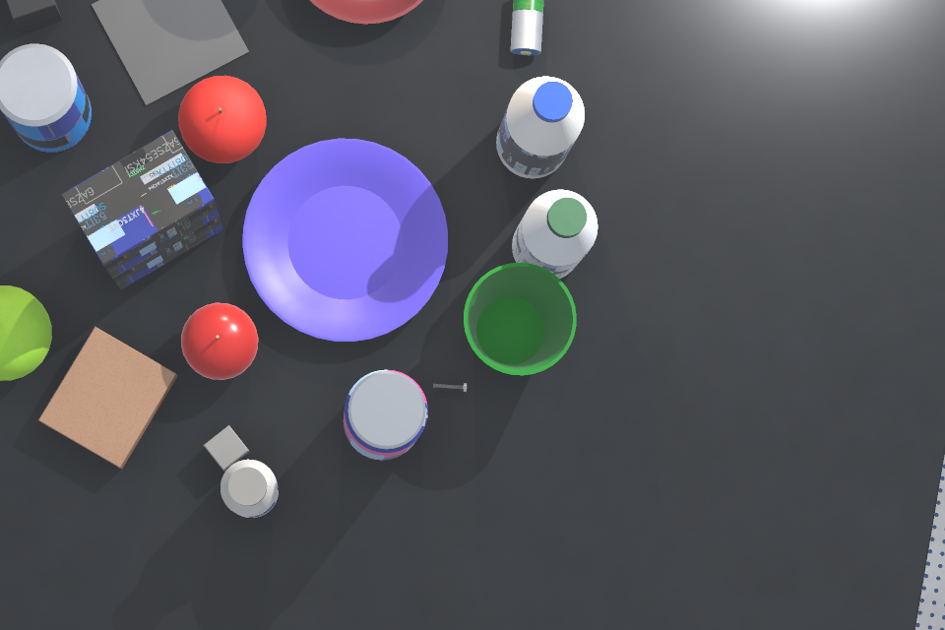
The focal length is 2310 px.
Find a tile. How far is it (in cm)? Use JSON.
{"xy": [169, 40], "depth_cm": 194.0}
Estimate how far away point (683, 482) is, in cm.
193.0
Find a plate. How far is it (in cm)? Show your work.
Pixel: (345, 239)
Endpoints: (243, 240), (447, 240)
Span in the image = 447 - 243 = 204 px
Real span: about 16.9 cm
Depth = focal length * real span / span in the image = 2310 * 16.9 / 204 = 191.4 cm
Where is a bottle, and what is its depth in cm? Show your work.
Pixel: (555, 232)
Endpoints: (540, 266), (576, 193)
Span in the image = sqrt((576 - 540)^2 + (266 - 193)^2) = 81 px
Real span: about 6.8 cm
Depth = focal length * real span / span in the image = 2310 * 6.8 / 81 = 193.9 cm
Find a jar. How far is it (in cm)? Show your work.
Pixel: (385, 414)
Endpoints: (385, 370), (385, 459)
Span in the image = 459 - 370 = 89 px
Real span: about 7.2 cm
Depth = focal length * real span / span in the image = 2310 * 7.2 / 89 = 186.9 cm
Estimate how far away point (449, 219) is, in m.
1.941
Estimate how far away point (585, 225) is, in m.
1.804
